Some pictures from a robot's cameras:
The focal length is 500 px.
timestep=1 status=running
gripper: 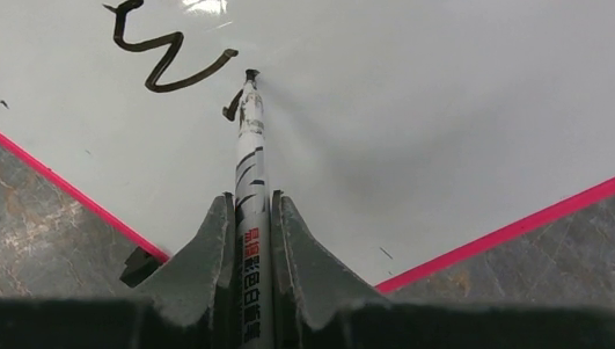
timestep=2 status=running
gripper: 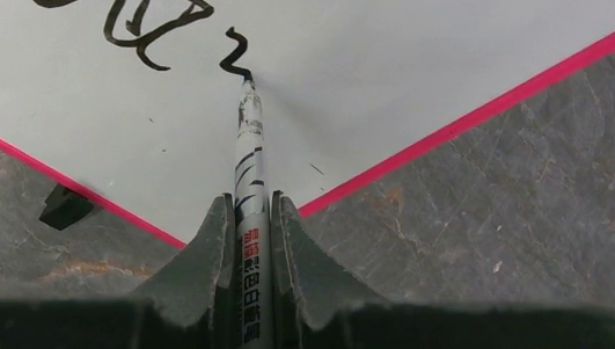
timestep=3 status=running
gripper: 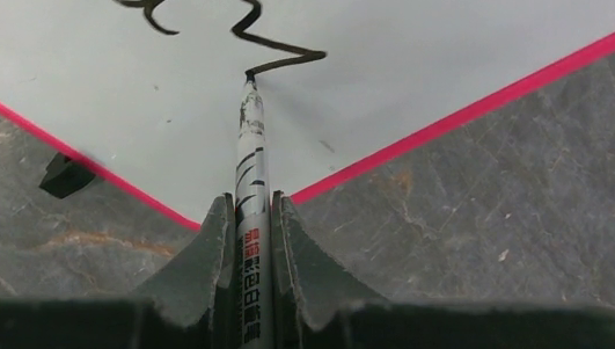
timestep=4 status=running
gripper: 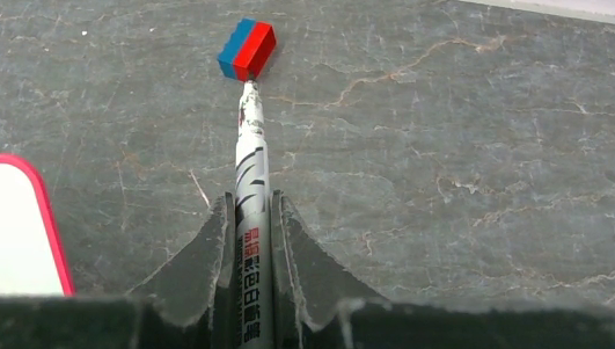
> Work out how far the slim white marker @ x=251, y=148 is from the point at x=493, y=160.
39.0cm.
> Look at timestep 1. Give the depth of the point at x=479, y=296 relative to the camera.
36.5cm.
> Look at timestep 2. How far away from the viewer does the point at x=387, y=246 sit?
36.2cm.
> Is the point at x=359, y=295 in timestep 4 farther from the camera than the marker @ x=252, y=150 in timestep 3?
No.
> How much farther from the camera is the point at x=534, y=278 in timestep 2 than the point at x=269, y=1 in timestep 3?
28.6cm.
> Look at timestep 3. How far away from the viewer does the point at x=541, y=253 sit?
42.8cm.
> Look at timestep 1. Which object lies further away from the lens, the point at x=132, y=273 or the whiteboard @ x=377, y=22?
The point at x=132, y=273.
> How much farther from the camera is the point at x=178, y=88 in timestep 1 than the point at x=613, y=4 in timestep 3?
4.5cm.
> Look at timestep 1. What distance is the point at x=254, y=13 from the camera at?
16.5cm.
